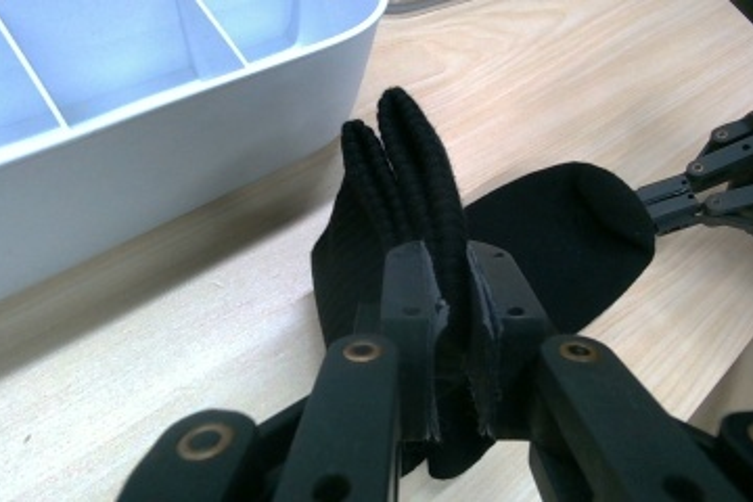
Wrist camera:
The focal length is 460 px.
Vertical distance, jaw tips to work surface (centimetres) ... 9.3
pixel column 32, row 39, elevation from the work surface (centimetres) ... 3.9
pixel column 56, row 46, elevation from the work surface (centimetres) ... 3.3
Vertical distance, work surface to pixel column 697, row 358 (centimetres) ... 0.0
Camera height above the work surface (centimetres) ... 19.4
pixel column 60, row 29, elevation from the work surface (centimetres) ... 4.0
